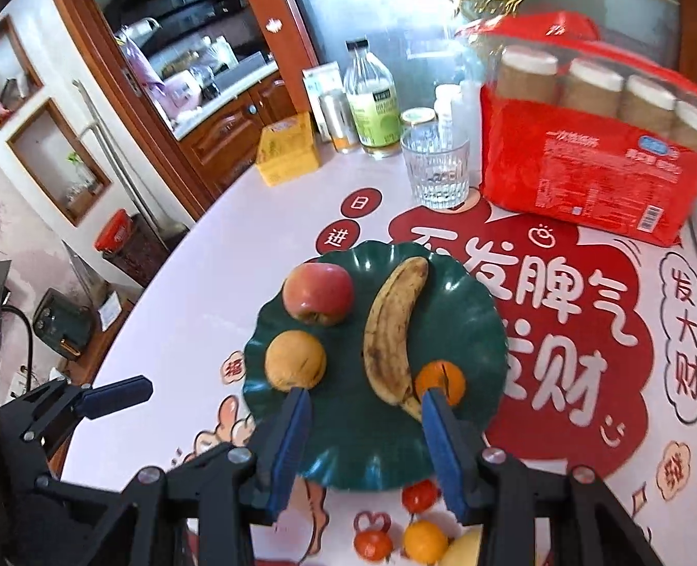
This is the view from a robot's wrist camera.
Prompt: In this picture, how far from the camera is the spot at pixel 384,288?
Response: 0.278 metres

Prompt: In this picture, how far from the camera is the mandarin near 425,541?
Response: 0.159 metres

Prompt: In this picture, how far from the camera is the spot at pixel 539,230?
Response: 0.318 metres

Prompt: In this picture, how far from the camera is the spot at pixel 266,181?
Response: 0.512 metres

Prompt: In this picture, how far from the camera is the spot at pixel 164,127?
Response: 0.927 metres

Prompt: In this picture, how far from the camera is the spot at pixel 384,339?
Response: 0.245 metres

